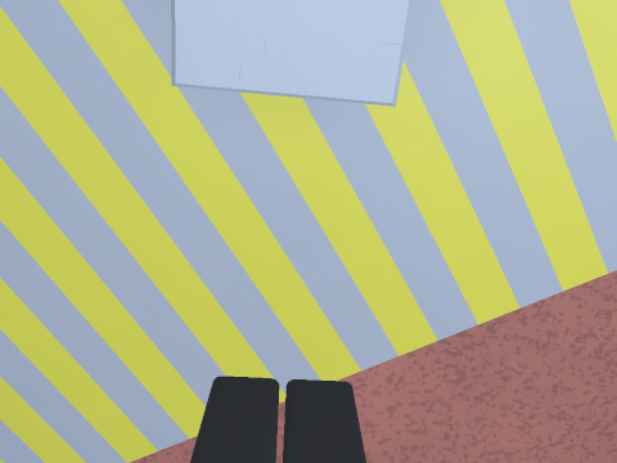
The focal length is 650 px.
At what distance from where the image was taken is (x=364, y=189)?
0.222 m

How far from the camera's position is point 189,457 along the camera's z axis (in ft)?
0.940

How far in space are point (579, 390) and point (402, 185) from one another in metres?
0.120

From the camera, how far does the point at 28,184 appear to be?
0.728 feet

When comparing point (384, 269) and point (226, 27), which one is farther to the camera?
point (384, 269)

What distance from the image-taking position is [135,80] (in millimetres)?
204

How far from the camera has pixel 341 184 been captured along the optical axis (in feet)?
0.724

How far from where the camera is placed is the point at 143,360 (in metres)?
0.260

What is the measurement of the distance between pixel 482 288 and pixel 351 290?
48 millimetres

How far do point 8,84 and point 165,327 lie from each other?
0.341 ft

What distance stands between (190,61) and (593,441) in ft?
0.772

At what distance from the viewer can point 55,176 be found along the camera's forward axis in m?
0.220

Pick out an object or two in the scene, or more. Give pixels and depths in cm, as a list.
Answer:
- block (292,48): 14.7 cm

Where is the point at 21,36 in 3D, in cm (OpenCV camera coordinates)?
(-8.8, -6.0, 19.8)

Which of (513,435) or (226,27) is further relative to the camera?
(513,435)

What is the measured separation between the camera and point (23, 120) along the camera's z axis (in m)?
0.211

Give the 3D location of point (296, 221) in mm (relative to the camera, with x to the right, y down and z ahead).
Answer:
(-4, -3, 228)
